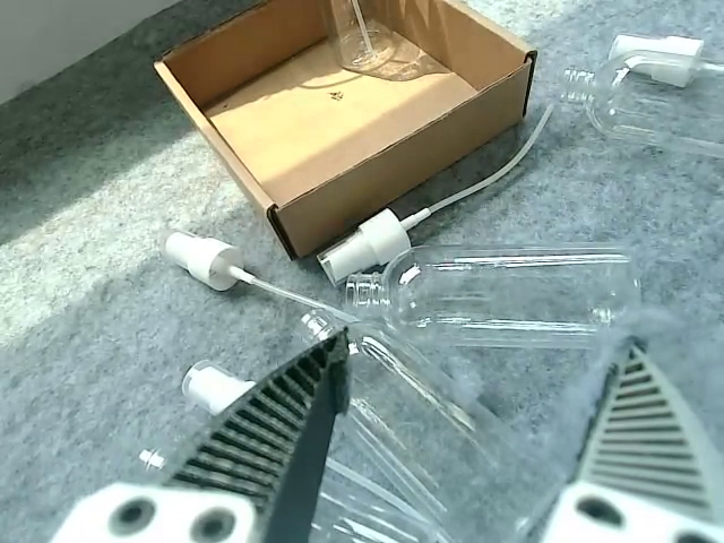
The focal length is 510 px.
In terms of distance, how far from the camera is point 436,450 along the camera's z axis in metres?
0.201

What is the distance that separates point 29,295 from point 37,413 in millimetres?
72

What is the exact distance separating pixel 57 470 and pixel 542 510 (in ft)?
0.662

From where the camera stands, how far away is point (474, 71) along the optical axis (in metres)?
0.289

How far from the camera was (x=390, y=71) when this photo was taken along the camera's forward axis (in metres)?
0.320

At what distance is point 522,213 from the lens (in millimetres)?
251

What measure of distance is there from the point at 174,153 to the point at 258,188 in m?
0.119

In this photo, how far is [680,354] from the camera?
0.204 meters

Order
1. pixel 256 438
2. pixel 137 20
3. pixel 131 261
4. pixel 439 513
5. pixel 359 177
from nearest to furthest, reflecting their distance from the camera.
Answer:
pixel 256 438 < pixel 439 513 < pixel 359 177 < pixel 131 261 < pixel 137 20

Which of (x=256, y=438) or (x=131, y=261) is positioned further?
(x=131, y=261)

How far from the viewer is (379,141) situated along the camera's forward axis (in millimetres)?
291

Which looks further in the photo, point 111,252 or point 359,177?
point 111,252

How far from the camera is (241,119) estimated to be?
0.321 m

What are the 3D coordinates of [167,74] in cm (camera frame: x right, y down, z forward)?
(-11.1, -11.2, 29.4)

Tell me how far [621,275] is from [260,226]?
178 millimetres

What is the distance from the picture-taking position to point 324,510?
0.197 m

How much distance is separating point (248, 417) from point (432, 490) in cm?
11.8

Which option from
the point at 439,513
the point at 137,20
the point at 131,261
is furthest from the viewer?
the point at 137,20

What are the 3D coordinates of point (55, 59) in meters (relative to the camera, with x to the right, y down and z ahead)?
(-0.230, -0.158, 0.385)

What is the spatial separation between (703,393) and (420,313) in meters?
0.113

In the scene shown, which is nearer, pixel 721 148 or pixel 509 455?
pixel 509 455

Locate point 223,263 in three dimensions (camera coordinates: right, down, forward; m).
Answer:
(-0.066, -0.003, 0.246)

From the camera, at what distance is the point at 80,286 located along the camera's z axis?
27.6 cm
